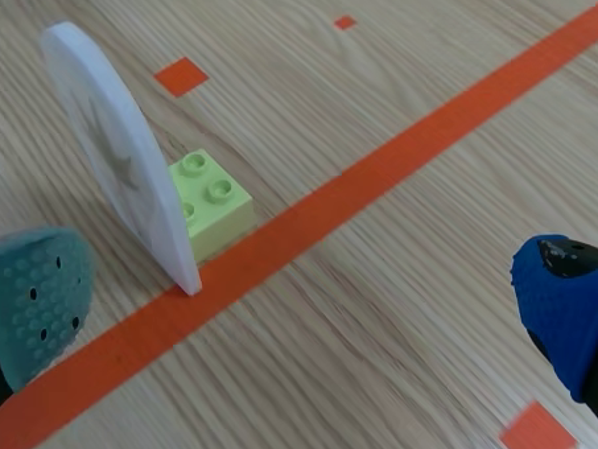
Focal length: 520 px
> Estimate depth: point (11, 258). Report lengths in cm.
9.1
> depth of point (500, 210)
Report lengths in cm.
20.9
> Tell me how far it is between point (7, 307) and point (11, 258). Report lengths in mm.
8
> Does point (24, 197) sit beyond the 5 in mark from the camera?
yes
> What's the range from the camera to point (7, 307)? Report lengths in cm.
9.1
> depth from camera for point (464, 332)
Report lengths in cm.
18.2
